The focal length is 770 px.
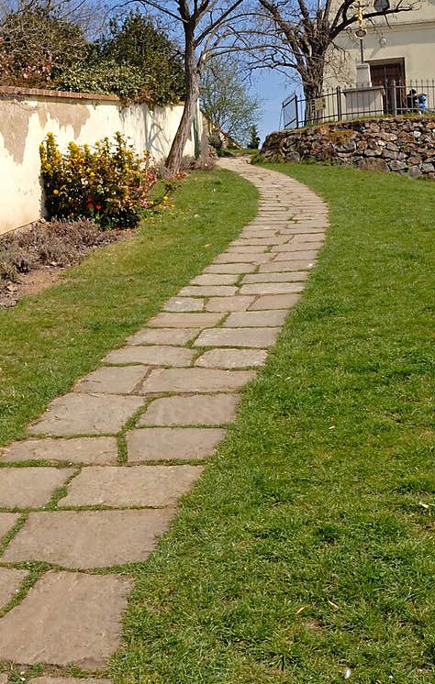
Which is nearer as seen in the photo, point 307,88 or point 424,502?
point 424,502

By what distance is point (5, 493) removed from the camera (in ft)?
11.5

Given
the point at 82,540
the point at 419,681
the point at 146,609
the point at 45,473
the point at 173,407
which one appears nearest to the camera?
the point at 419,681

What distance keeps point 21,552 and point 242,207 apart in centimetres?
960

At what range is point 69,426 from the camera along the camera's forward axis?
13.8ft

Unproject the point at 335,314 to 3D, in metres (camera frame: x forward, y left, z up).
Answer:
(5.67, -0.88, 0.20)

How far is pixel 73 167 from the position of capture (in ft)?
33.1

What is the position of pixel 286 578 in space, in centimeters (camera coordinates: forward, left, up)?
(262, -24, -81)

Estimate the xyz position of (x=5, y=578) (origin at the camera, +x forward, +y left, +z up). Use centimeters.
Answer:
(285, 77, -86)

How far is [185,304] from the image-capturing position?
6549 mm

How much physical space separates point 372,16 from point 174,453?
2839 cm

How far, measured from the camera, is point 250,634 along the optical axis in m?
2.38

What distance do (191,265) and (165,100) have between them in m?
10.2

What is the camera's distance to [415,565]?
8.51ft

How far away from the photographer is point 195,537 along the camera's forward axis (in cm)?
296

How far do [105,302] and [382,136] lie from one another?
14406 millimetres

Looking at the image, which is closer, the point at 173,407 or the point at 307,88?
the point at 173,407

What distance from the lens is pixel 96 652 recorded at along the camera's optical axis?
94.3 inches

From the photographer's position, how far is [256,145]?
3593 centimetres

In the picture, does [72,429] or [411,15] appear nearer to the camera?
[72,429]

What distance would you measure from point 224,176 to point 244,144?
20.5 meters

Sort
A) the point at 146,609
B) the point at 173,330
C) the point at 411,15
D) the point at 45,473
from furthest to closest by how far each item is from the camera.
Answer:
the point at 411,15 → the point at 173,330 → the point at 45,473 → the point at 146,609

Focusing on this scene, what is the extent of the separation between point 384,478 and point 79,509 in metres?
1.30
